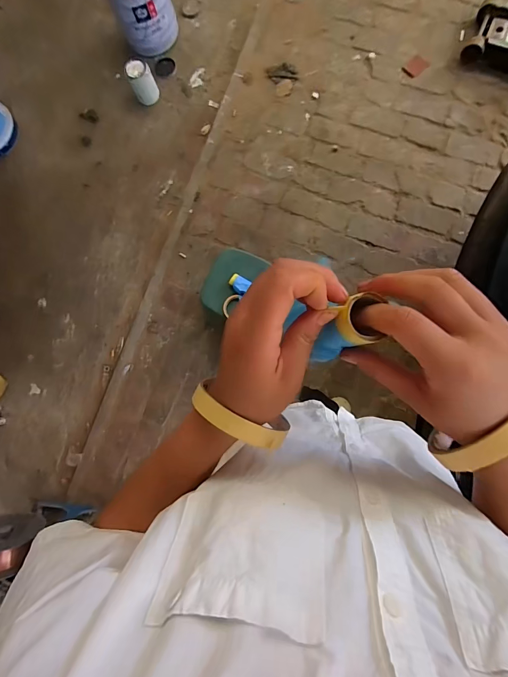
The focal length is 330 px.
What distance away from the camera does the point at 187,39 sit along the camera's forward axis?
1.56 metres

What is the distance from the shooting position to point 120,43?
5.184 ft

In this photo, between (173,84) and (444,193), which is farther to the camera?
(173,84)

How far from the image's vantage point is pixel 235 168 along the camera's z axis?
152.8cm

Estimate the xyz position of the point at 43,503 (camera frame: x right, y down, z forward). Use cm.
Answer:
(-87.0, 68.3, 137.8)

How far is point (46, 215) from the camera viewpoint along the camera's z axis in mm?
1608

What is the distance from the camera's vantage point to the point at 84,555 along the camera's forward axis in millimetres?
266

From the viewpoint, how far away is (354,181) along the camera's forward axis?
147.5cm

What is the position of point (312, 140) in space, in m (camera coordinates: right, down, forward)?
(0.265, -0.900, 1.517)

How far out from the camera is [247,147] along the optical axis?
5.053ft

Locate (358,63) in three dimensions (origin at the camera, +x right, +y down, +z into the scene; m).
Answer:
(0.476, -1.254, 1.516)

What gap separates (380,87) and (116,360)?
1.74 meters

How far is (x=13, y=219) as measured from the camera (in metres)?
1.61

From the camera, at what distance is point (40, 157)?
5.297 ft

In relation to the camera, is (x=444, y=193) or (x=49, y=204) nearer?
(x=444, y=193)

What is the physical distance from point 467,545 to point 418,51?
78.49 inches

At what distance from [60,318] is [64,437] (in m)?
0.53

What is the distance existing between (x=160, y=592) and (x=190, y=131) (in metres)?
1.78

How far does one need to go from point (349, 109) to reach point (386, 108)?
16.3cm

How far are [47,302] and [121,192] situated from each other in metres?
0.61
